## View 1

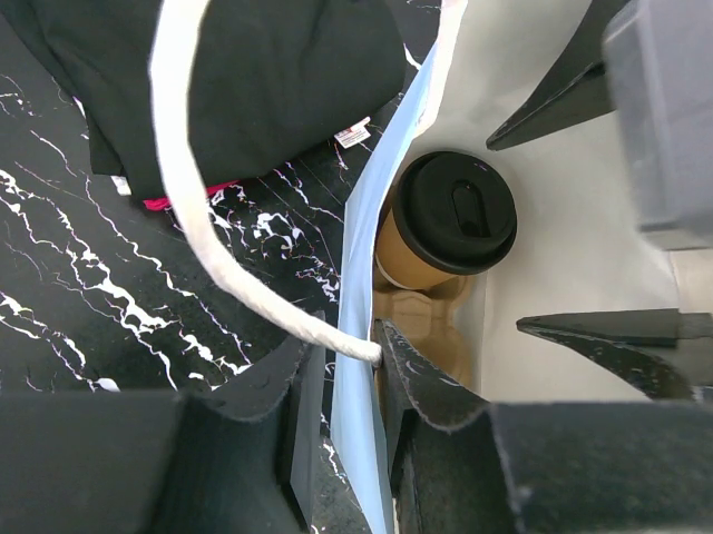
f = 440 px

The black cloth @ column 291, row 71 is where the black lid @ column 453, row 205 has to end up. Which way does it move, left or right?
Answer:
Left.
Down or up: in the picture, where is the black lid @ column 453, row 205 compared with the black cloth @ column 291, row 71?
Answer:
Down.
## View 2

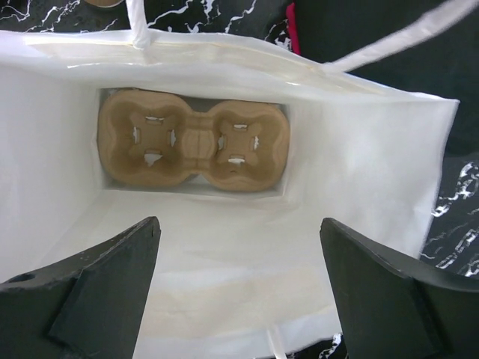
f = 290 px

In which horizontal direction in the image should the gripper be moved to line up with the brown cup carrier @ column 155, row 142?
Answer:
Left.
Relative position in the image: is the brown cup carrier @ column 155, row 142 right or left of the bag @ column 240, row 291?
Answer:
Left.
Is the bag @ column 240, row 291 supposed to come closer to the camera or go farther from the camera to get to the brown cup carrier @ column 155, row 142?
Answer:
Farther.
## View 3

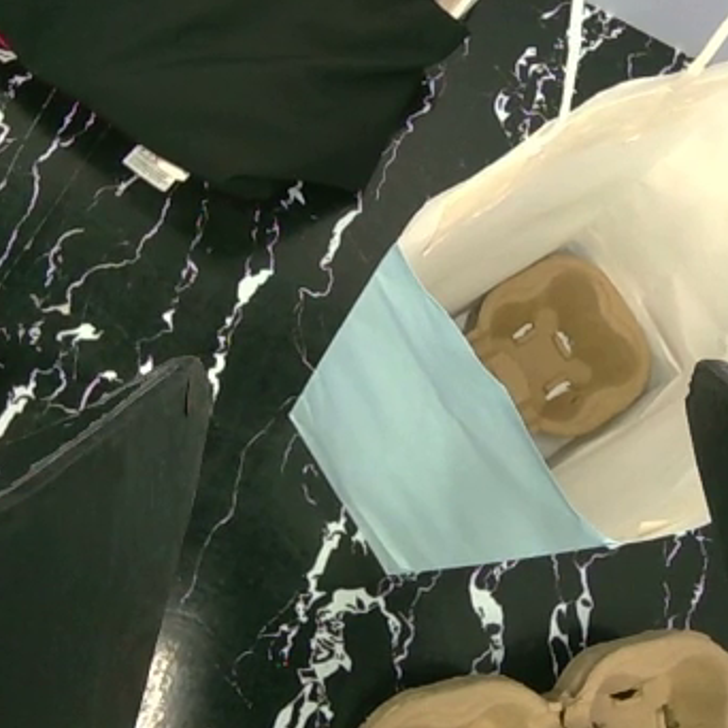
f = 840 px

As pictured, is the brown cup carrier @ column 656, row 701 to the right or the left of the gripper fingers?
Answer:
Right.
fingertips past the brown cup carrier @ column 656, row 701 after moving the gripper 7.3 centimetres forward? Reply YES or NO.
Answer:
YES.
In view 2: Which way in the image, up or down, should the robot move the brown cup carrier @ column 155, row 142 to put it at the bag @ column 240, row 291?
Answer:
Down.
